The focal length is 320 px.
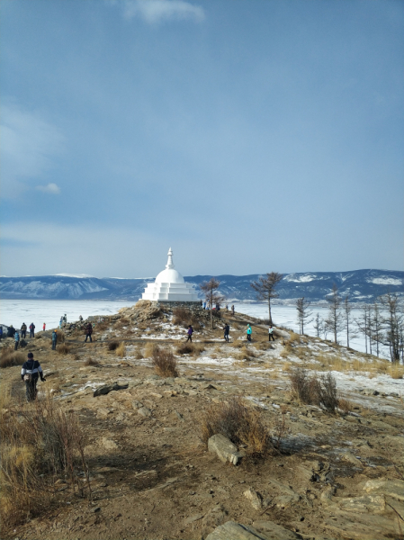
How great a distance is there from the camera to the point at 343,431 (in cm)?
673

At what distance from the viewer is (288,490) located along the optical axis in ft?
12.9

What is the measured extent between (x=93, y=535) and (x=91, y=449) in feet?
8.25

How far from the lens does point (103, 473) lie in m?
4.46

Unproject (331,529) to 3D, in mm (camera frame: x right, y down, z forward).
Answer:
(1265, 2534, 3156)

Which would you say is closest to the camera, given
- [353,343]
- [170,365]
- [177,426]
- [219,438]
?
[219,438]

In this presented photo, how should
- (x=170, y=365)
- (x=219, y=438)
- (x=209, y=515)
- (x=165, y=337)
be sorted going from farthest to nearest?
(x=165, y=337) → (x=170, y=365) → (x=219, y=438) → (x=209, y=515)

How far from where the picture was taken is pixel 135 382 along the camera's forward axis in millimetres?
10375

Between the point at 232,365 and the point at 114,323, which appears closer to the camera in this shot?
the point at 232,365

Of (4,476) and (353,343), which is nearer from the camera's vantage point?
(4,476)

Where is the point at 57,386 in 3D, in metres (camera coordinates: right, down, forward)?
(-4.61, 3.71, 10.29)

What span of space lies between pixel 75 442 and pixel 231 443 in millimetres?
2275

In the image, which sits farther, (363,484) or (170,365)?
(170,365)

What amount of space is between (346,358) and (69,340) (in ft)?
68.6

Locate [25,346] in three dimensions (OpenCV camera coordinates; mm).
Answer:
(-12739, 5492, 23359)

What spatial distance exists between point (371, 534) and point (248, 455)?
2.02m

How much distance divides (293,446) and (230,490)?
2007 millimetres

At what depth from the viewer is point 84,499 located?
371cm

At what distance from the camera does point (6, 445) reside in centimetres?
419

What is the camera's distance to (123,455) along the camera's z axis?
17.0ft

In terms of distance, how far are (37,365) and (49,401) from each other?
4.86m

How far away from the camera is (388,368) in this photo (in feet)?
53.7

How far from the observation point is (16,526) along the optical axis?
3279 millimetres
